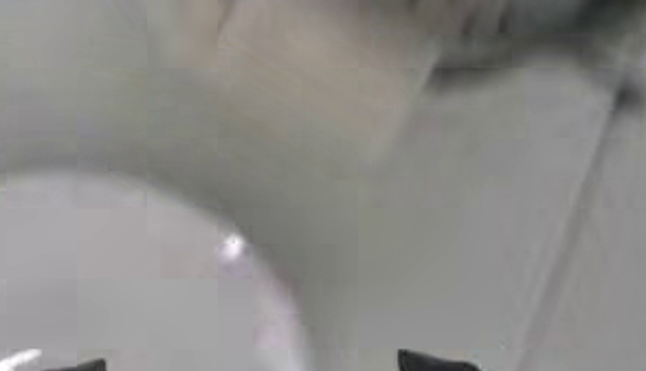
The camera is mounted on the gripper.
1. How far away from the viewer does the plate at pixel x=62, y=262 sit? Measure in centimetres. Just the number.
39.9
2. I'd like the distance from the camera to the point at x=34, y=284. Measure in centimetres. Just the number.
39.2
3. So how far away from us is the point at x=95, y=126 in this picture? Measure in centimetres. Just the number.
41.4
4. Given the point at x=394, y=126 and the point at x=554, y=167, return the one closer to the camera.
point at x=394, y=126
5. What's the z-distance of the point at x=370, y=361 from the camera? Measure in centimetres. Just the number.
50.2
